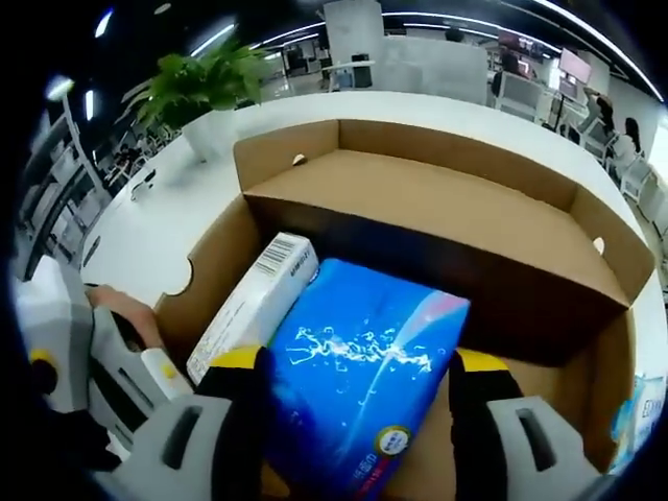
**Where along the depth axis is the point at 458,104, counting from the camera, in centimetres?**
Looks like 52.2 centimetres.

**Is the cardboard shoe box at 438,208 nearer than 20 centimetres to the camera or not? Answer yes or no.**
yes

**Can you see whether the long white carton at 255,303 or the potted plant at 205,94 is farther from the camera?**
The potted plant, I'd say.

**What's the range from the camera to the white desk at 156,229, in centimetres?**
Looks like 31.1 centimetres.

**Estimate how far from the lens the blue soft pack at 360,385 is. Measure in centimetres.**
Somewhere near 9.3 centimetres.

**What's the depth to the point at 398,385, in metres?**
0.091 metres.

